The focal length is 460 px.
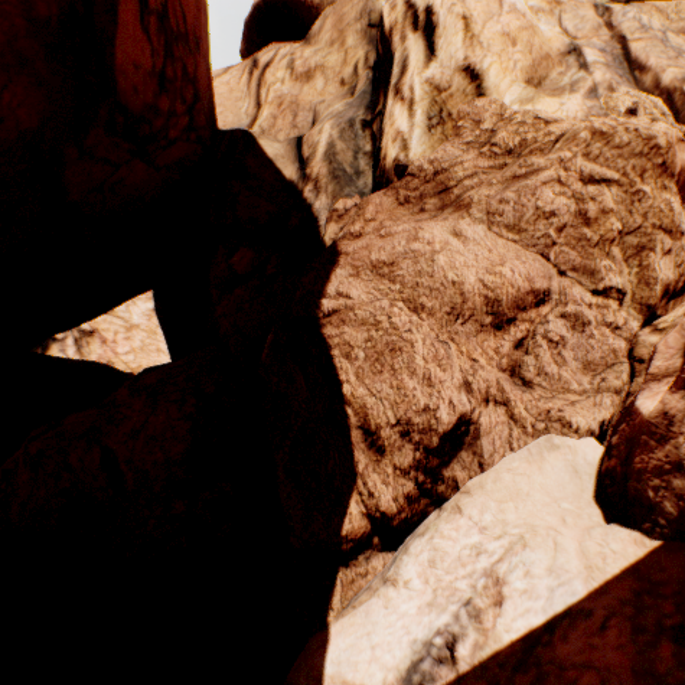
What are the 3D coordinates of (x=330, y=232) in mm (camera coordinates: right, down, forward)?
(-134, -1607, 6984)

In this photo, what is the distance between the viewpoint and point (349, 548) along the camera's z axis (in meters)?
3.81

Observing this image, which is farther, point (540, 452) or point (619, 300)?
point (619, 300)

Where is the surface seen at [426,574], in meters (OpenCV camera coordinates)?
(0.61, 1.66, 3.17)

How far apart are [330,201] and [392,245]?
9.40ft

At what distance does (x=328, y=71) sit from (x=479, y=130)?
5181mm

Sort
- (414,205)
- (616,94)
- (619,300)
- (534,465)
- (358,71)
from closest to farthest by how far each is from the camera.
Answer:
(534,465) → (619,300) → (414,205) → (616,94) → (358,71)

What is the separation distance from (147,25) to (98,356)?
27236 mm

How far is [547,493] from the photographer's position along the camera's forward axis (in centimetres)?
336

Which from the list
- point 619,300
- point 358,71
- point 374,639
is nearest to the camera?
point 374,639

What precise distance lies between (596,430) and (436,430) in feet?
4.55

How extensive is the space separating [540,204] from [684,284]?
5.08 feet

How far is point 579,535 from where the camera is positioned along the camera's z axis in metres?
2.87

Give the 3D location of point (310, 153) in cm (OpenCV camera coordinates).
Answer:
(-48, -309, 785)

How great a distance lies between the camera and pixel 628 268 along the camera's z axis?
13.5ft

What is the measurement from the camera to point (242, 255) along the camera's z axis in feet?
21.4

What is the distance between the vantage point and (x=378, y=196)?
609 cm

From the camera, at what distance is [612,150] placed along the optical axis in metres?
4.31

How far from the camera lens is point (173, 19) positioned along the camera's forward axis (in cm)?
618

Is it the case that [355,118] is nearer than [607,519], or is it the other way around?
[607,519]

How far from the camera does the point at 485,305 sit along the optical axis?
4.12 m

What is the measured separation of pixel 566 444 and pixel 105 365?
1375cm

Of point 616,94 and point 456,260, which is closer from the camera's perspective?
point 456,260
